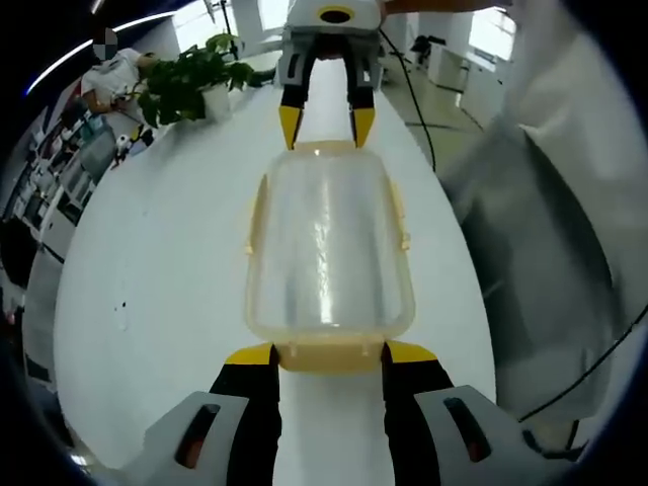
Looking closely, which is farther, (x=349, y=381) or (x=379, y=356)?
(x=349, y=381)

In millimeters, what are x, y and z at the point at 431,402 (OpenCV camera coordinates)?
(33, 51, 50)

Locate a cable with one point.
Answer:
(600,360)

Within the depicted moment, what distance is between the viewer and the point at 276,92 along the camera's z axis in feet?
1.879

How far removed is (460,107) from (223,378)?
3.358 m

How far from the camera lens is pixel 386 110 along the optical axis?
47.4 centimetres

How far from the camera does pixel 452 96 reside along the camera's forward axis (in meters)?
2.302

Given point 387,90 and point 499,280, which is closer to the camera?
point 499,280

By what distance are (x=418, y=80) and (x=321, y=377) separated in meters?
4.009

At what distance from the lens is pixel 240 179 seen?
36.0cm

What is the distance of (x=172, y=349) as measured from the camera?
0.215 metres

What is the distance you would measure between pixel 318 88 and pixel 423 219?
0.569 m

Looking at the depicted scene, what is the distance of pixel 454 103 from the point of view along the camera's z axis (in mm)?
2154

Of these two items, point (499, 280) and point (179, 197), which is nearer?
point (499, 280)

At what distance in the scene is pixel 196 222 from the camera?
318 millimetres

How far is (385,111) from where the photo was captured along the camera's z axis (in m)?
0.471

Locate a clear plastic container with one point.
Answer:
(329,243)

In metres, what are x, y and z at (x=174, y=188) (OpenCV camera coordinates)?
(-0.339, -0.121, 0.369)

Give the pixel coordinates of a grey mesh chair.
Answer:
(547,263)

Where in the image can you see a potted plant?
(187, 81)

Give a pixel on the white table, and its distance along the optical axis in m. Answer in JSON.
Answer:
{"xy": [152, 284], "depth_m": 0.264}
